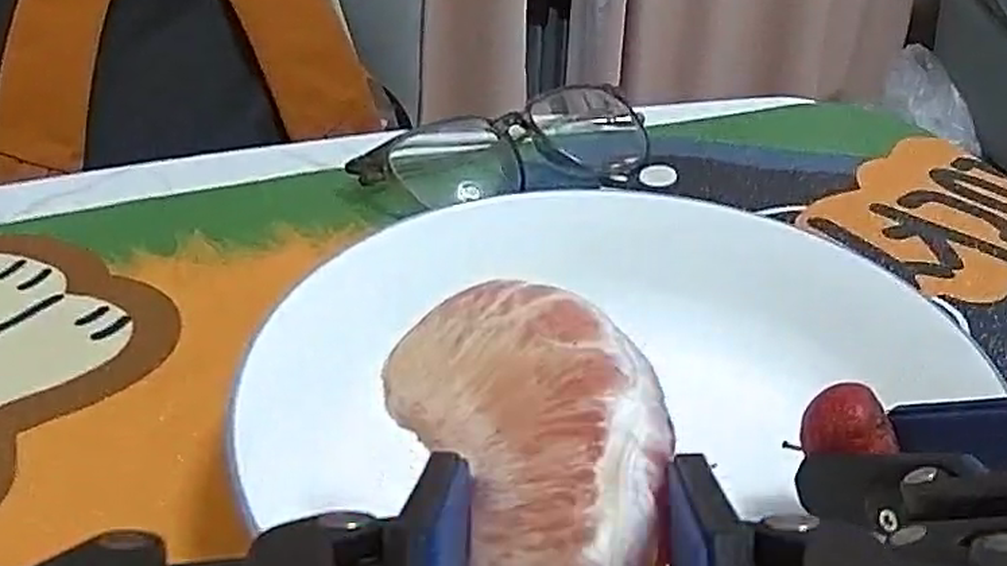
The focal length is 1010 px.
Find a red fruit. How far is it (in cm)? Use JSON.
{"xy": [843, 421], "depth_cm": 23.0}
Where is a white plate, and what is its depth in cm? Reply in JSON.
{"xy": [746, 272], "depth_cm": 31.7}
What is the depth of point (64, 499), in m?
0.24
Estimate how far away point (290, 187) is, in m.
0.40
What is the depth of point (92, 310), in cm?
32.0
